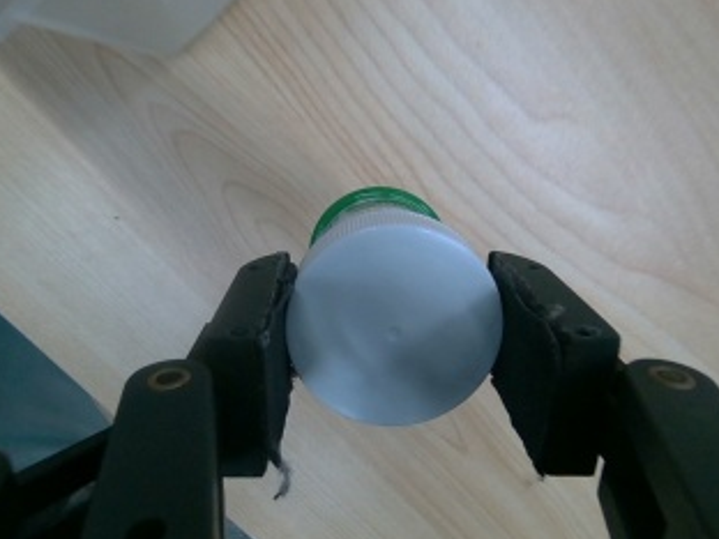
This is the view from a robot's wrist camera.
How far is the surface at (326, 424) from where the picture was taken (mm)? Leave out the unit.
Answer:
251
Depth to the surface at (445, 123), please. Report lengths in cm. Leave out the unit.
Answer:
21
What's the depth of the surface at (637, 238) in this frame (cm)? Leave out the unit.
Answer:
22
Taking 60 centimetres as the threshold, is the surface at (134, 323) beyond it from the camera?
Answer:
No.
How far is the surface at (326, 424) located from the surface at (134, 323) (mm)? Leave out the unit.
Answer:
106
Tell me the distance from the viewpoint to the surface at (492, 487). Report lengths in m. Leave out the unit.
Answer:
0.26
